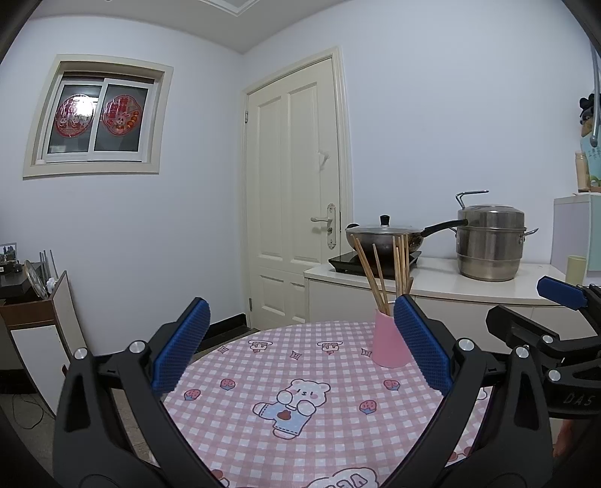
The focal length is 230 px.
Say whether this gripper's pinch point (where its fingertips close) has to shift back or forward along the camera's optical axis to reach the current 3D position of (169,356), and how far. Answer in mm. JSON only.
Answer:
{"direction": "back", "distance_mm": 62}

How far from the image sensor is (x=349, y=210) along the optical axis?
1.229m

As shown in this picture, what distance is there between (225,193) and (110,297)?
1174mm

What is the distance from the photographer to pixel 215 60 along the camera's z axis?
1.506 m

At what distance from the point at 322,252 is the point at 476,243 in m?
0.893

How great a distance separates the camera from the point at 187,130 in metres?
1.438

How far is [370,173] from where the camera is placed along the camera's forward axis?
1.145 metres

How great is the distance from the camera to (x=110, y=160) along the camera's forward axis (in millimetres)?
1087

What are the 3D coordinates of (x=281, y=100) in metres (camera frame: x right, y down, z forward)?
(-0.149, -0.944, 1.479)

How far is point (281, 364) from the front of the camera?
386 mm

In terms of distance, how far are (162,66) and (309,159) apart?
1358 millimetres

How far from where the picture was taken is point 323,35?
1199 millimetres

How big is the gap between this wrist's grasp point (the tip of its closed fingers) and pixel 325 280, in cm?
65.7

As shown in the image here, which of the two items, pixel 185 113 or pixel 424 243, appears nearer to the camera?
pixel 424 243

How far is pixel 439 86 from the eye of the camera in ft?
2.767

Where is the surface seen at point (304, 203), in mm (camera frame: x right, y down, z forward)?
(11, -175, 1426)

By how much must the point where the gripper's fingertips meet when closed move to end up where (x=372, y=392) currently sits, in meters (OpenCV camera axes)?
(0.110, 0.220, 0.160)

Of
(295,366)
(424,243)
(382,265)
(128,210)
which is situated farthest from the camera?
(128,210)

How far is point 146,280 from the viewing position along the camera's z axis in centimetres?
126.3

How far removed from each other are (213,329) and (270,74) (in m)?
2.063

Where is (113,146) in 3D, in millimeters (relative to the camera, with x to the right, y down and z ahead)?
(-1261, -570, 1085)

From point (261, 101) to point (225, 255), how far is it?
4.090 feet

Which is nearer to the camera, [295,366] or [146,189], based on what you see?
[295,366]

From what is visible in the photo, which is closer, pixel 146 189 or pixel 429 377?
pixel 429 377

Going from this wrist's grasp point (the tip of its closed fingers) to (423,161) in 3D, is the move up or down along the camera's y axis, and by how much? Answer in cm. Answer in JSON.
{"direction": "up", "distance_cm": 36.9}

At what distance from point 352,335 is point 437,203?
78.3 centimetres

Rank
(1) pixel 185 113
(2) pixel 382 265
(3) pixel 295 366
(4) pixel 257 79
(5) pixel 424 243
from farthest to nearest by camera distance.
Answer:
(4) pixel 257 79
(1) pixel 185 113
(5) pixel 424 243
(2) pixel 382 265
(3) pixel 295 366
